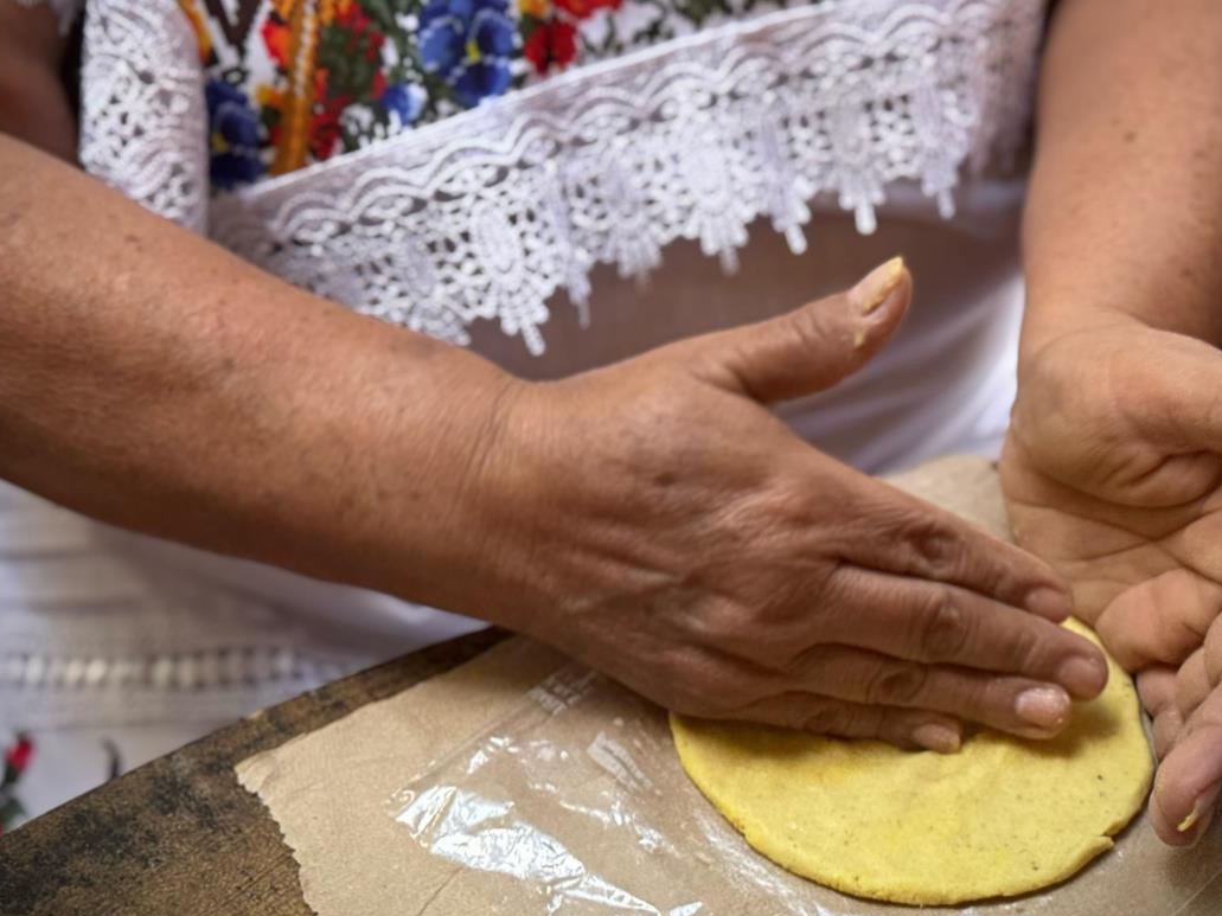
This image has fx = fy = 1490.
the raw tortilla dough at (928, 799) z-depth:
42.7 centimetres.
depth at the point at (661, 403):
40.1 centimetres.
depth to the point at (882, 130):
50.8 centimetres.
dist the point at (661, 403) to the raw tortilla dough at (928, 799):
13.8 centimetres.
